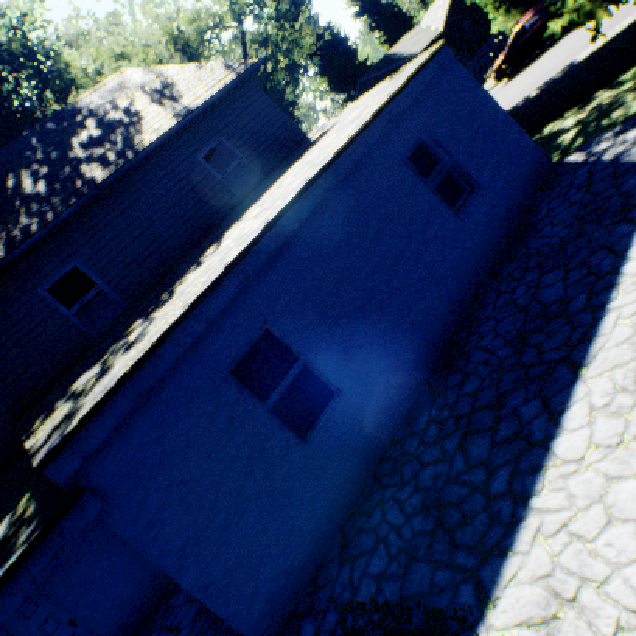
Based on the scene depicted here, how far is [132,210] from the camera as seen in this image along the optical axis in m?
11.5

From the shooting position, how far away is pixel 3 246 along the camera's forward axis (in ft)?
33.8

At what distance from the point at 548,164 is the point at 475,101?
209 cm

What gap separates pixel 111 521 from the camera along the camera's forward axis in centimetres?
575

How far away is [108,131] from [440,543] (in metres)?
13.1

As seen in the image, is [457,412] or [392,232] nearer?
[457,412]

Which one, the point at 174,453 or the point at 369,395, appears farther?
the point at 369,395

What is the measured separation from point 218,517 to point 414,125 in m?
7.29

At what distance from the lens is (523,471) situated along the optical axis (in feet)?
16.4

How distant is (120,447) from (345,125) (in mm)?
7274

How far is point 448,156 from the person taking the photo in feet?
30.4

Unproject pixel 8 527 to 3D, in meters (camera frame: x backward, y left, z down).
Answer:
(-6.17, 3.76, 2.52)

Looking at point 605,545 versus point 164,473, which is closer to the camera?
point 605,545

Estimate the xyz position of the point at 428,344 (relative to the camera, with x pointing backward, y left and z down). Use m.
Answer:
(-8.13, -1.77, 0.40)

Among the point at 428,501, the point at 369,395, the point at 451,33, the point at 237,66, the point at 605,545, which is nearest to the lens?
the point at 605,545

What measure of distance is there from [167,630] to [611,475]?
7922 millimetres

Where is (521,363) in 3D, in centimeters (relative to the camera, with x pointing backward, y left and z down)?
(-629, -251, 53)

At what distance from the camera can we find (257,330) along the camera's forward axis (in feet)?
22.7

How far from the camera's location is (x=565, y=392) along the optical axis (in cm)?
532

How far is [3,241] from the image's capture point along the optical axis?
10451mm

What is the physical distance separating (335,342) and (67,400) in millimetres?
3935

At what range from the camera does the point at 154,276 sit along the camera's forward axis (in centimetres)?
1146

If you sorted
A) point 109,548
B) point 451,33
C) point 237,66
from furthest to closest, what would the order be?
1. point 451,33
2. point 237,66
3. point 109,548
